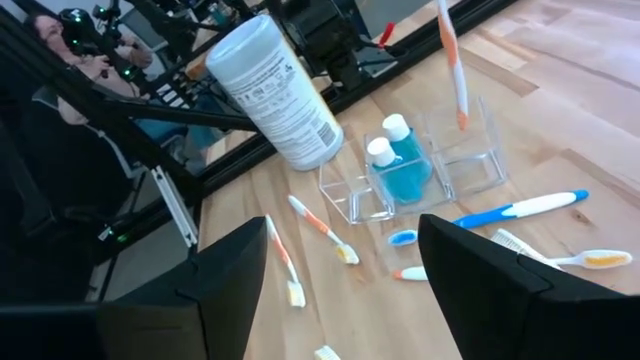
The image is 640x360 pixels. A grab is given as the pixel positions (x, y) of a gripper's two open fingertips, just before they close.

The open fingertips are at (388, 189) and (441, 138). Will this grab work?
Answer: No

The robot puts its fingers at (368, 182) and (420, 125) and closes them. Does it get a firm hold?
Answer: Yes

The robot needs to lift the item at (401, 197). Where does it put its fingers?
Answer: [[370, 178], [420, 130]]

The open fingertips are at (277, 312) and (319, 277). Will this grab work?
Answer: Yes

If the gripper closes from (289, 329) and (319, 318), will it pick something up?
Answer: No

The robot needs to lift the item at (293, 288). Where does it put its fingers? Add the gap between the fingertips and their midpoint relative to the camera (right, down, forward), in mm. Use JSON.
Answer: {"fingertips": [[286, 297], [312, 284]], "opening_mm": 35, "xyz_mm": [-22, 132, 374]}

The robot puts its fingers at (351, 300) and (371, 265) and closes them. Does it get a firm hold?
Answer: No

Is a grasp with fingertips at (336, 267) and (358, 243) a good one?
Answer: Yes

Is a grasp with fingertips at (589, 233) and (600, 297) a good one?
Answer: Yes

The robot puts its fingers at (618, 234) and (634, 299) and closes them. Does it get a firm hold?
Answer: Yes

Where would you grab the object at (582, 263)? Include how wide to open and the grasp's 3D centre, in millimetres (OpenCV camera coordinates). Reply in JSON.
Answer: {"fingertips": [[591, 243], [599, 285]], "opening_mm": 35, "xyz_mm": [214, 68, 249]}

